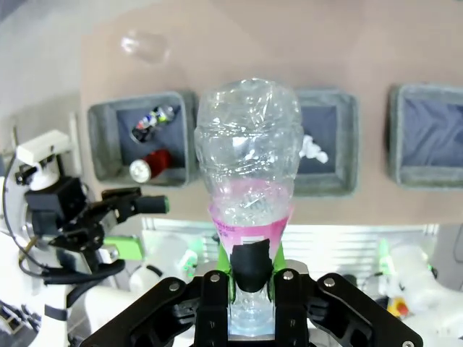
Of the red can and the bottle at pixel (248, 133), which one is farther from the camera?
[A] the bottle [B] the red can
B
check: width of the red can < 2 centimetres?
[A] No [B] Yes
A
